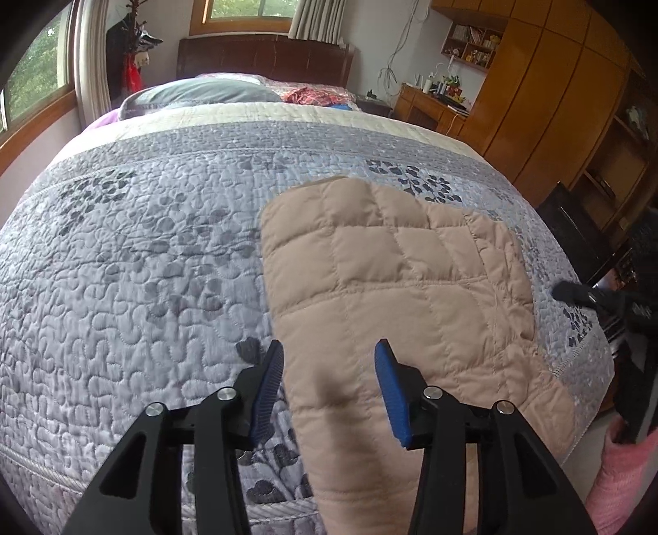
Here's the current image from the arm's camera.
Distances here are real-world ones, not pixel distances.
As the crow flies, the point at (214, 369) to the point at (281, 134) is 451 mm.
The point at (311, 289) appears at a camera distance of 174 mm.
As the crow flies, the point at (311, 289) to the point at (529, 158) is 1894 mm.
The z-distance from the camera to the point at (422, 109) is 2068 mm.
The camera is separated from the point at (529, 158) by 1162 mm.
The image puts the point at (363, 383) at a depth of 140 mm.
